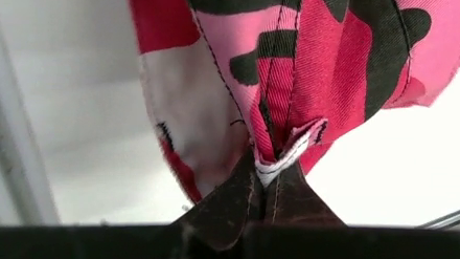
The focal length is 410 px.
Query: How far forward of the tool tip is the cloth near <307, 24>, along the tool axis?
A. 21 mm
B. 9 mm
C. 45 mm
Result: A
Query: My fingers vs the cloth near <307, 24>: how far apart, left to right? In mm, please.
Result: right: 11 mm
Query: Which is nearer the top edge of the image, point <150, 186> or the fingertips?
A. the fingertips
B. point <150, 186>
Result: A
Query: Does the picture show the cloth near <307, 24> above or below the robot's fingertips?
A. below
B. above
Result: B
